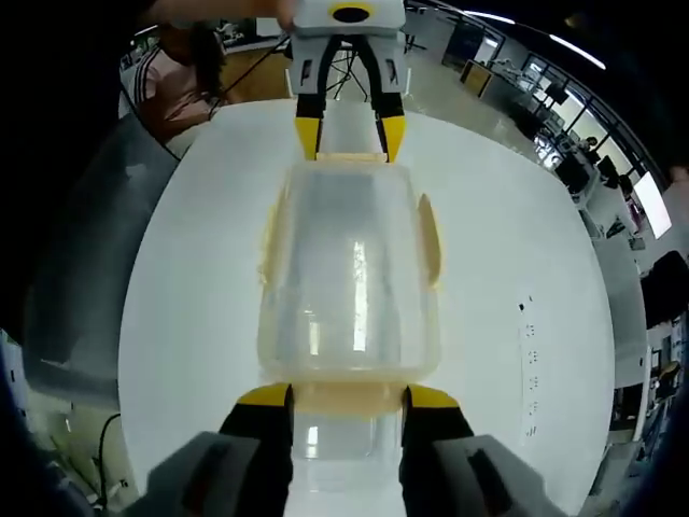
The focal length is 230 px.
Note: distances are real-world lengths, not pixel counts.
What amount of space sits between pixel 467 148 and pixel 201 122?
0.837m

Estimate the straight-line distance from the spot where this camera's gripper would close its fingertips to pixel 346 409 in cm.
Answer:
2.8

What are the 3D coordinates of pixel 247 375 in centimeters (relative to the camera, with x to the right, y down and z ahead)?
(-10.3, 10.3, 20.4)

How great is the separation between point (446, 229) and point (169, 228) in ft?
1.341

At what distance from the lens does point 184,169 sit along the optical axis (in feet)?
0.970

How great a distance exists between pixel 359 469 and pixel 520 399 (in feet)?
0.816

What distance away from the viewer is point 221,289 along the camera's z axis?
233 mm

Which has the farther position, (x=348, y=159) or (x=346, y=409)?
(x=348, y=159)

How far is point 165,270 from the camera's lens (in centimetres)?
22.9

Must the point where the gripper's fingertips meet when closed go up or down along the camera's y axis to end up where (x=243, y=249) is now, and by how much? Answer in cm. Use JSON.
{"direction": "up", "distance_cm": 8.8}

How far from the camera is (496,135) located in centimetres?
198.9

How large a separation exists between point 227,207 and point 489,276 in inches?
15.34

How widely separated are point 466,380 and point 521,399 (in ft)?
0.409

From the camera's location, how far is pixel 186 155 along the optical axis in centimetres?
31.0

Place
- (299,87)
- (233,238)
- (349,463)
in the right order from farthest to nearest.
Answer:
(233,238) > (349,463) > (299,87)

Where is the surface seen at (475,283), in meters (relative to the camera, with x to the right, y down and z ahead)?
(0.180, 0.011, 0.281)

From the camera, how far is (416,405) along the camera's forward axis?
8.4 cm

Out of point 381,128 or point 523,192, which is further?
point 523,192

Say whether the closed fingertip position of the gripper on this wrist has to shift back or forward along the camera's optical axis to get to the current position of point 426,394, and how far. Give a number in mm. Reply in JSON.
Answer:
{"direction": "back", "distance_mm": 36}

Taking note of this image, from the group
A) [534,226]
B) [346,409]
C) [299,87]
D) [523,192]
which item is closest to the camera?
[346,409]

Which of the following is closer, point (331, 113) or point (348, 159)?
point (348, 159)

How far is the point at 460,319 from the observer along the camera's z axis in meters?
0.258

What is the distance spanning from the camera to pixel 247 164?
31.0cm

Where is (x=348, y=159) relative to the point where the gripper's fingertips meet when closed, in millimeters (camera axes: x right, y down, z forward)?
(-10, -153, 46)

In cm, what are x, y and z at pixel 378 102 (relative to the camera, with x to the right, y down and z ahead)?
(2.6, -14.3, 14.6)

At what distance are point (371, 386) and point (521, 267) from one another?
361mm

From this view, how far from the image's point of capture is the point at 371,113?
0.419m
